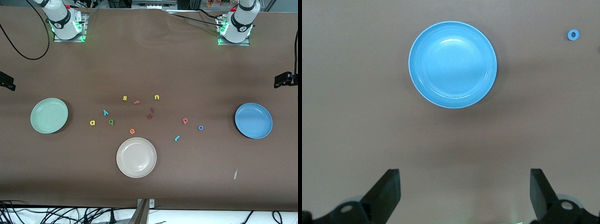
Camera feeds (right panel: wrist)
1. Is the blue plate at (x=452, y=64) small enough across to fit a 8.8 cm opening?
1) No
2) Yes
1) No
